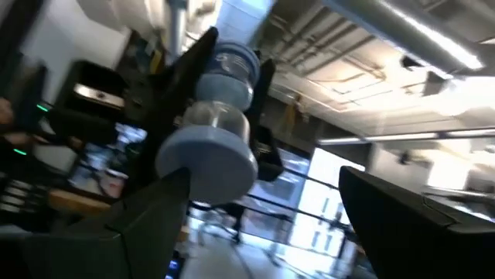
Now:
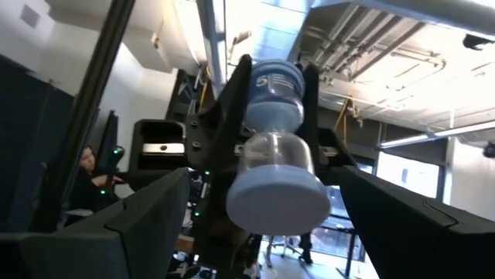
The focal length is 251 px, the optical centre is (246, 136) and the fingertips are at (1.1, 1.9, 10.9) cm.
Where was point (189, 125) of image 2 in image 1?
[135, 81]
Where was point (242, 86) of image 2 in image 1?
[202, 55]
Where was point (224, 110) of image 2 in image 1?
[177, 73]
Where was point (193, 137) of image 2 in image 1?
[136, 94]
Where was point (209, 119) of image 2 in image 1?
[158, 81]
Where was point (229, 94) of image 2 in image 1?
[186, 60]
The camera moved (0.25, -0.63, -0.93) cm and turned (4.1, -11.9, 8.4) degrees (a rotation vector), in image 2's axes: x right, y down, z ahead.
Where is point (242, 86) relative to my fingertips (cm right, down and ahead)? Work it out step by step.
Match in image 1: (202, 55)
Lens distortion: small
Without the rotation = (202, 55) rotated by (-4.1, 11.9, -8.4) degrees = (245, 79)
Parallax in y = 79 − 86 = -7 px, too small to triangulate
Estimated depth ≈ 15.2 cm
Right of the camera = (x − centre x) × depth ÷ focal length = (242 − 246) × 15.2 ÷ 251 = -0.2 cm
Down from the camera = (y − centre y) × depth ÷ focal length = (86 − 136) × 15.2 ÷ 251 = -3.0 cm
From the fingertips = (right, down, depth) − fingertips = (-0.2, -3.0, 15.2) − (1.1, 1.9, 10.9) = (-1.3, -4.9, 4.3) cm
Is that point where the fingertips would close? no
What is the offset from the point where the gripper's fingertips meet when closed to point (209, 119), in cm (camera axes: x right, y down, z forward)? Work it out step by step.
Match in image 1: (158, 81)
Lens distortion: small
Without the rotation = (158, 81) rotated by (-4.1, 11.9, -8.4) degrees = (209, 111)
Parallax in y = 111 − 119 = -8 px, too small to triangulate
Estimated depth ≈ 19.3 cm
Right of the camera = (x − centre x) × depth ÷ focal length = (209 − 246) × 19.3 ÷ 251 = -2.8 cm
Down from the camera = (y − centre y) × depth ÷ focal length = (119 − 136) × 19.3 ÷ 251 = -1.3 cm
From the fingertips = (right, down, depth) − fingertips = (-2.8, -1.3, 19.3) − (1.1, 1.9, 10.9) = (-3.9, -3.2, 8.4) cm
Is that point where the fingertips would close? no
